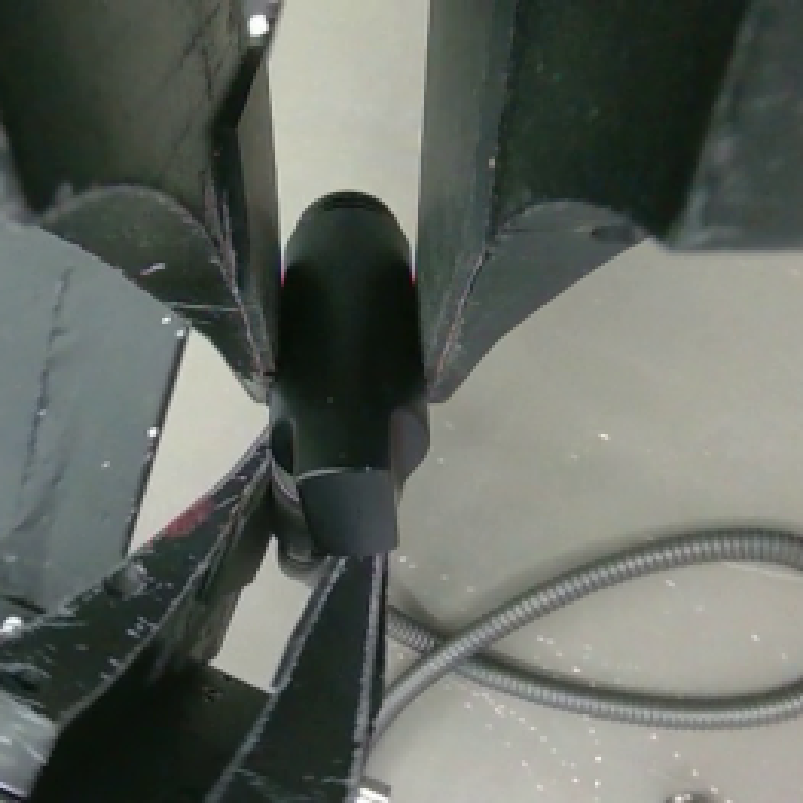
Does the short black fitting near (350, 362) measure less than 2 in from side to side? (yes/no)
Yes.
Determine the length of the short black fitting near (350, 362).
2.4 in end to end.
